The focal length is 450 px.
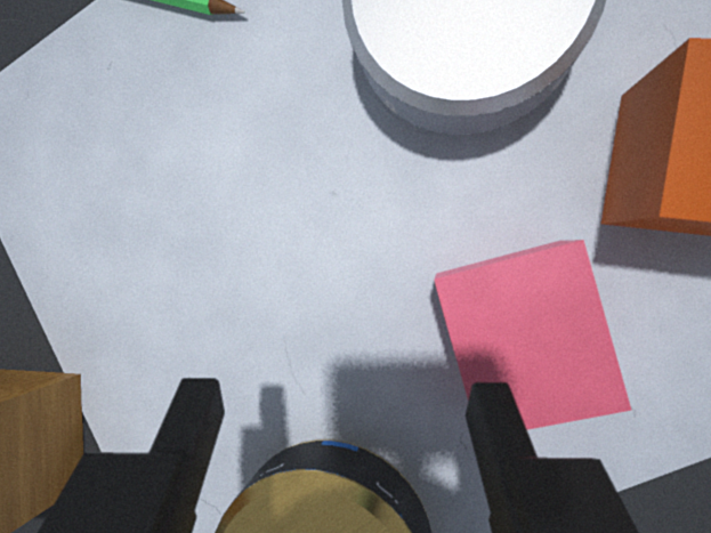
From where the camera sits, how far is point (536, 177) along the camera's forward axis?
17.4cm

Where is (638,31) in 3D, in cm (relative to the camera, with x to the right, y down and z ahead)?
(10.4, -8.6, 16.5)

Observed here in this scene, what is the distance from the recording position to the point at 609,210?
0.533 ft

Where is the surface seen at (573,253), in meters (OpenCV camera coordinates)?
(0.070, -0.004, 0.144)

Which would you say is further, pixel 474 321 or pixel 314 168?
pixel 314 168

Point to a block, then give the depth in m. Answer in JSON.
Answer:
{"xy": [535, 332], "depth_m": 0.147}

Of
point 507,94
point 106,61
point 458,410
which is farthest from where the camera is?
point 106,61

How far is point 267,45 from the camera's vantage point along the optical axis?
0.633 ft

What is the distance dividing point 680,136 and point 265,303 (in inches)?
6.21

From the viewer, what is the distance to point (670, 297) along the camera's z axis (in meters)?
0.167

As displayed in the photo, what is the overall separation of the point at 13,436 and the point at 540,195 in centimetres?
23.3

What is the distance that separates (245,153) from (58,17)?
11.6 centimetres

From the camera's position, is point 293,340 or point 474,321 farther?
point 293,340

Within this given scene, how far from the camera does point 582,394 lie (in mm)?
146

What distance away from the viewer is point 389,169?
0.185 metres

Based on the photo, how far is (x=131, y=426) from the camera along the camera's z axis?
0.215 m

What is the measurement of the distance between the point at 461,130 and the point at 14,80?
0.215 meters

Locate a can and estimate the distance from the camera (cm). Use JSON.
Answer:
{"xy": [468, 50], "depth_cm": 14.4}

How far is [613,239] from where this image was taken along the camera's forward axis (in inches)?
6.69
